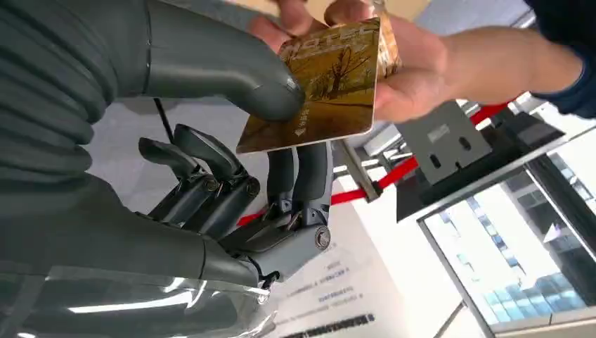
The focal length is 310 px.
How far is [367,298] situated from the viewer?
2.57 metres

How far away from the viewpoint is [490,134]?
0.90m

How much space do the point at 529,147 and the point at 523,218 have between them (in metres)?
2.98

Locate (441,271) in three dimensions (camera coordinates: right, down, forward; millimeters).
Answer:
(1320, 928, 2801)

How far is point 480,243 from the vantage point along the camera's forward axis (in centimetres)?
331.4

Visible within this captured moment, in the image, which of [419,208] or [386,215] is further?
[386,215]

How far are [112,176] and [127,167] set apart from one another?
0.12m

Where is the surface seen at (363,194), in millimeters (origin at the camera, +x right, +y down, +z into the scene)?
(273, 98, 1274)

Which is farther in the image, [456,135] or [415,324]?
[415,324]

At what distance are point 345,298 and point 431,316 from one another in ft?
2.32

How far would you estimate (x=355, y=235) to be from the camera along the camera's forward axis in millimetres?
2600

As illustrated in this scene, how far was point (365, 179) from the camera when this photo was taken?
1.28m

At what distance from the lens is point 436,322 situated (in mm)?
2419

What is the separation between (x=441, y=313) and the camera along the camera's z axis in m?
2.51

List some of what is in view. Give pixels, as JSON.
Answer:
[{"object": "gold card", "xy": [330, 92]}]

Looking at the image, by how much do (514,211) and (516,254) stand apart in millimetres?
456

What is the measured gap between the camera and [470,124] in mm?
869

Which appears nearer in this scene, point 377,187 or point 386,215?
point 377,187
